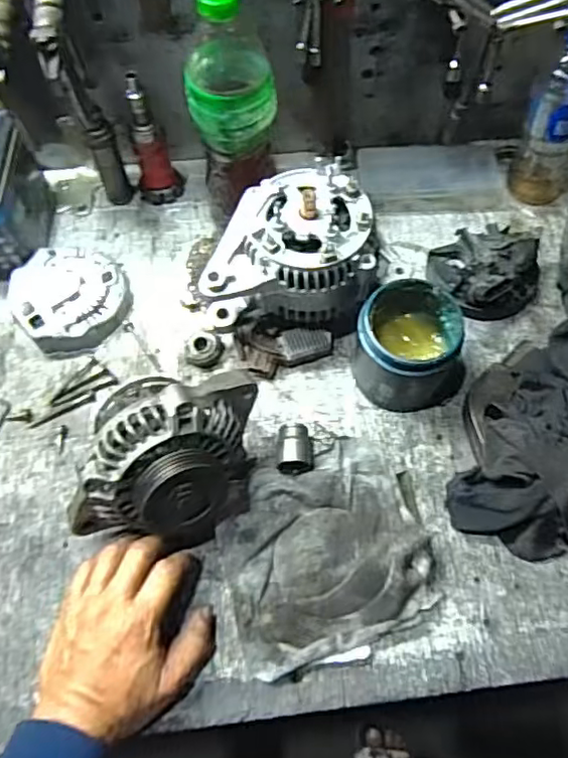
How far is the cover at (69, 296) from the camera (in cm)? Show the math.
Endpoints: (6, 301), (132, 301)
Real span ≈ 13.0 cm
Span in pixels = 132 − 6 = 126 px
Focal length ≈ 600 px
Distance from the camera = focal length × real span ÷ span in pixels = 600 × 13.0 ÷ 126 = 61.9 cm
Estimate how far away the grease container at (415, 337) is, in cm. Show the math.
Endpoints: (406, 278), (406, 413)
Real span ≈ 12.5 cm
Span in pixels = 413 − 278 = 135 px
Distance from the camera = focal length × real span ÷ span in pixels = 600 × 12.5 ÷ 135 = 55.6 cm
